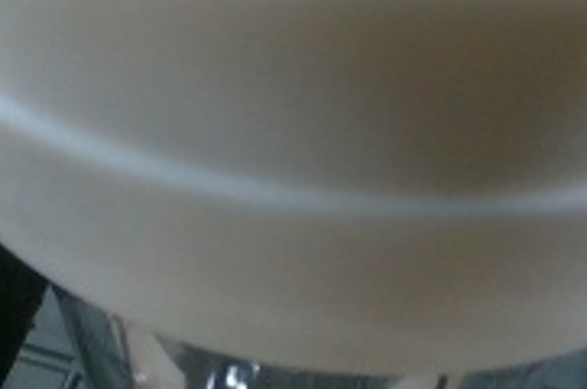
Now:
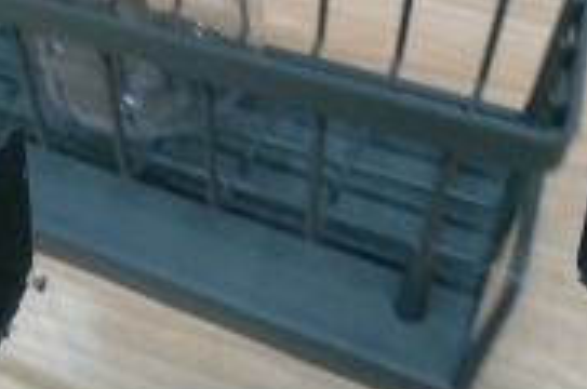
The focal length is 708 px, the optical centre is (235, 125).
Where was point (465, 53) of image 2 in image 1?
out of view
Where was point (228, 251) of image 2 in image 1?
out of view
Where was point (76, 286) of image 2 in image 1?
out of view
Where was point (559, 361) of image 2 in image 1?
out of view
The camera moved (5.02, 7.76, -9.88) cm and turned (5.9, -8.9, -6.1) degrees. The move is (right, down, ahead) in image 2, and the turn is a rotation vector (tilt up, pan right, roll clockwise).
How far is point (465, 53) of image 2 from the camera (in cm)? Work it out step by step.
Match in image 1: out of view, so can't triangulate
Depth by eye ≈ 31.2 cm
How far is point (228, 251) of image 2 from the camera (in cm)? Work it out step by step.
Match in image 1: out of view, so can't triangulate
Depth by eye ≈ 21.2 cm
